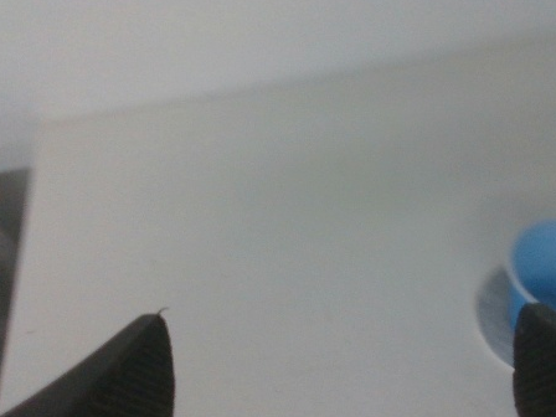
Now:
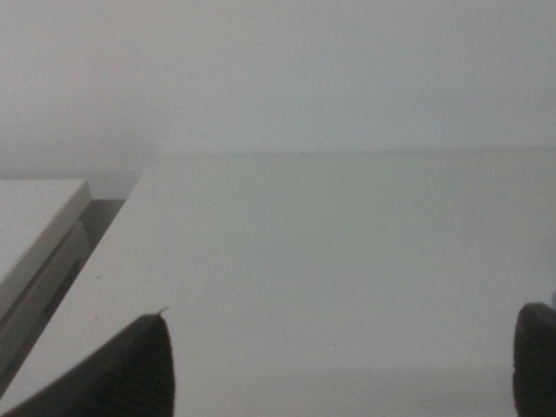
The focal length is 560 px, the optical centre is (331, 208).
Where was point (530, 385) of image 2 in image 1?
on the gripper
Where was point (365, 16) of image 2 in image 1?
out of view
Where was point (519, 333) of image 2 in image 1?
on the gripper
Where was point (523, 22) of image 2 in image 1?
out of view
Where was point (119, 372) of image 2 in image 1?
on the gripper
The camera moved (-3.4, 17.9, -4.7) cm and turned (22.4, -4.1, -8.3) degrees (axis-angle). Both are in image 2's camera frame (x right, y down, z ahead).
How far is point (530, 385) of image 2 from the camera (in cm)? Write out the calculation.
Same point in image 1: it moves with the camera, so can't triangulate
Depth ≈ 11.0 cm
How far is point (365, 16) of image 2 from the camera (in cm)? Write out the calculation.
Same point in image 1: out of view, so can't triangulate
Depth ≈ 57.1 cm
